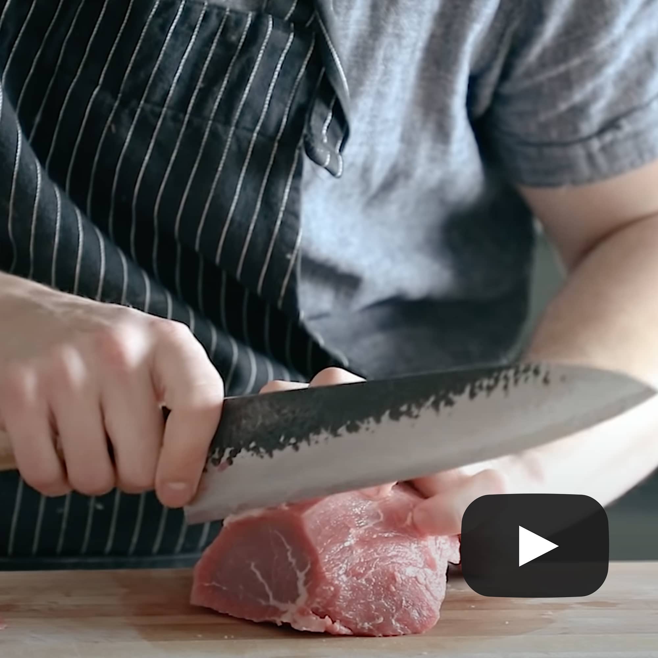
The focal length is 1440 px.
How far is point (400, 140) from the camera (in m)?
0.896
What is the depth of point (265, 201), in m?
0.836
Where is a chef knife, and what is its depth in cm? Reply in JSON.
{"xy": [395, 429], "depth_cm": 66.8}
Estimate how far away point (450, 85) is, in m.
0.871
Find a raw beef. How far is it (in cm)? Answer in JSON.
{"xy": [329, 566], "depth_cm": 70.2}
